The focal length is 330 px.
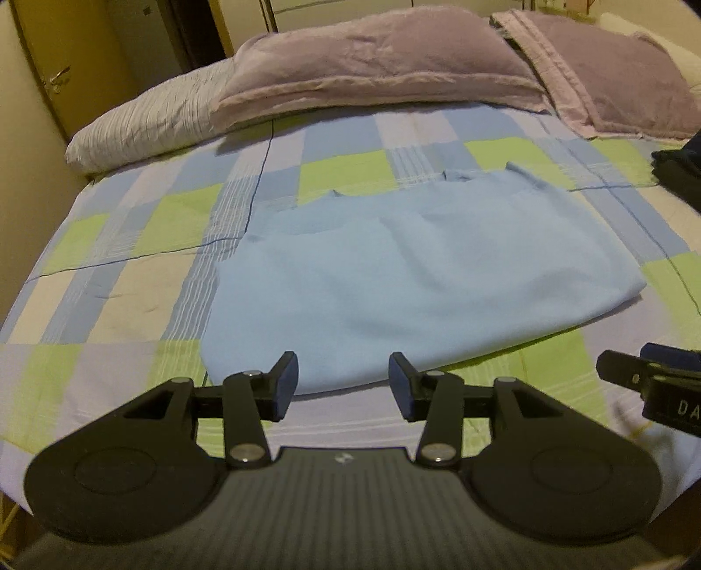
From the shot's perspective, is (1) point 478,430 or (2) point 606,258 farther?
(2) point 606,258

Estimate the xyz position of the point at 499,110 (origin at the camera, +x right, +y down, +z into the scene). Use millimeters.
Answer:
(335, -382, 577)

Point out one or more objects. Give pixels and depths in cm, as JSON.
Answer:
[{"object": "bed", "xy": [131, 280], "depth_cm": 41.4}, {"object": "blue garment", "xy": [416, 272], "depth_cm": 31.8}]

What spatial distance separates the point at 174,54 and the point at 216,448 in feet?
9.46

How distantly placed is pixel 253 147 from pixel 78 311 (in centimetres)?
46.2

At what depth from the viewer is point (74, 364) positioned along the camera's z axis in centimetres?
31.9

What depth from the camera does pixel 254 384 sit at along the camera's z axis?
99mm

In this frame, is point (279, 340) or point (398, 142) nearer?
point (279, 340)

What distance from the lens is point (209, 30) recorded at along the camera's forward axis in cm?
192.1

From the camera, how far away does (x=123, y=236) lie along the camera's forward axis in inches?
19.60

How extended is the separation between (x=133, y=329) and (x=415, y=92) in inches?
25.92

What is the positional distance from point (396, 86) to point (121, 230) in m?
0.61

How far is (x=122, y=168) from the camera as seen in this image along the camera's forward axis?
699mm

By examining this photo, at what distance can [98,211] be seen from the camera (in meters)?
0.58

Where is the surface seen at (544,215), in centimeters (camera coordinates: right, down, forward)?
(25.9, -9.4, 36.1)

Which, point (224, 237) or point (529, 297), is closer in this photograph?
point (529, 297)

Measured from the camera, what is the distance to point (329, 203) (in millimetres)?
439

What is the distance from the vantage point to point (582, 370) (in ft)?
0.78
